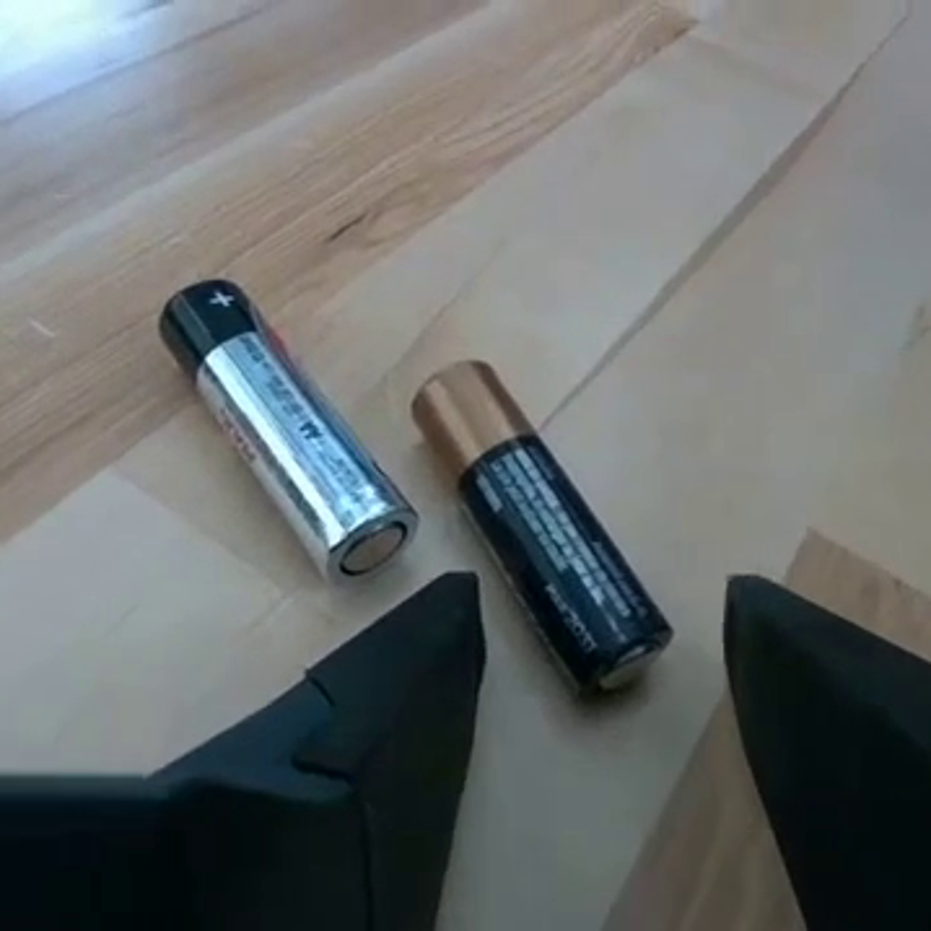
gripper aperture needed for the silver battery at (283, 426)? 0.013 meters
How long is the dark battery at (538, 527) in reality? 0.050 meters
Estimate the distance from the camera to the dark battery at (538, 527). 0.107 meters
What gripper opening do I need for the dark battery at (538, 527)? 0.014 meters
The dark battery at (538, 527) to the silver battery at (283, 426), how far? 0.036 meters
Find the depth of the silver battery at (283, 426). 0.110 meters
